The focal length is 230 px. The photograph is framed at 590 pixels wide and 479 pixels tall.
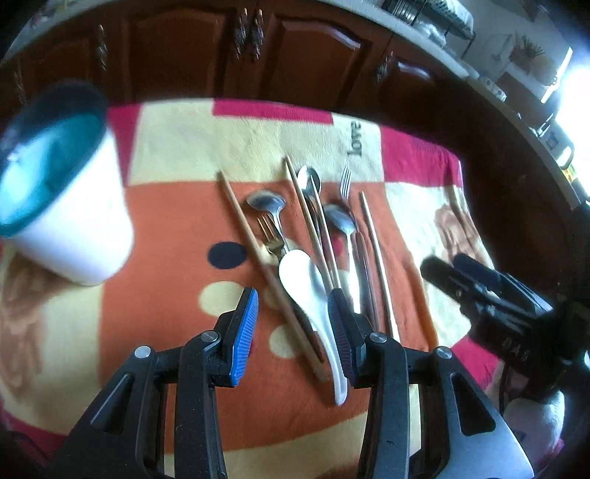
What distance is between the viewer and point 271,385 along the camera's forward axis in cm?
15.4

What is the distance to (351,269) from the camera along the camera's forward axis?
0.738 feet

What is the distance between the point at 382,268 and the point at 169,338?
0.220 metres

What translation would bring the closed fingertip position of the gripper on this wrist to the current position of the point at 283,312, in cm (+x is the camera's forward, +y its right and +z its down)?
(5.7, -0.6, 2.6)

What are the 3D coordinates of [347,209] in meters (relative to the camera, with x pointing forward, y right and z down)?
(0.267, 0.067, -0.038)

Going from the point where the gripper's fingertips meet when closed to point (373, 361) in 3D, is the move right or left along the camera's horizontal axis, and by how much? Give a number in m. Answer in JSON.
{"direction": "right", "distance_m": 0.030}

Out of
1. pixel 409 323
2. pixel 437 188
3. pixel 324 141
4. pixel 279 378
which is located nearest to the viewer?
pixel 279 378

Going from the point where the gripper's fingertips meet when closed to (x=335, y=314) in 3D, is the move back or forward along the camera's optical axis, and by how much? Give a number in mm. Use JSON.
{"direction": "back", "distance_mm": 27}

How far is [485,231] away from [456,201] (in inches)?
5.32

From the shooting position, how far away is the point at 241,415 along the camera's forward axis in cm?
13.5

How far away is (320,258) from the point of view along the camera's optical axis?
22.0 centimetres

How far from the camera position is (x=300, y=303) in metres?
0.176

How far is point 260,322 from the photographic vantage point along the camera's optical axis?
0.587 ft

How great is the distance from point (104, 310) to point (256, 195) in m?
0.193

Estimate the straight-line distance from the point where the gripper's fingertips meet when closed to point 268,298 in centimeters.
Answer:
6.5

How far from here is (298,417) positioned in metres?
0.144

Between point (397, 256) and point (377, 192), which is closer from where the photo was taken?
point (397, 256)

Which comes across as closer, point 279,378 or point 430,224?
point 279,378

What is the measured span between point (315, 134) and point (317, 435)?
33.2cm

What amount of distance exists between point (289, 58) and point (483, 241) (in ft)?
2.166

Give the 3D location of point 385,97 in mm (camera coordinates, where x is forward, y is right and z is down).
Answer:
(634, 329, -506)

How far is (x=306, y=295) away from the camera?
0.620 ft

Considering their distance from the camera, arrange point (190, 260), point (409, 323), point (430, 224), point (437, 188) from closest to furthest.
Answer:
point (190, 260), point (409, 323), point (430, 224), point (437, 188)

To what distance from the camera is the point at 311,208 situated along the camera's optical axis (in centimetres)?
25.1

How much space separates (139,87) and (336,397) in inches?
31.33

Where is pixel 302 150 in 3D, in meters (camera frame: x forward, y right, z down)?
(0.272, 0.013, -0.116)
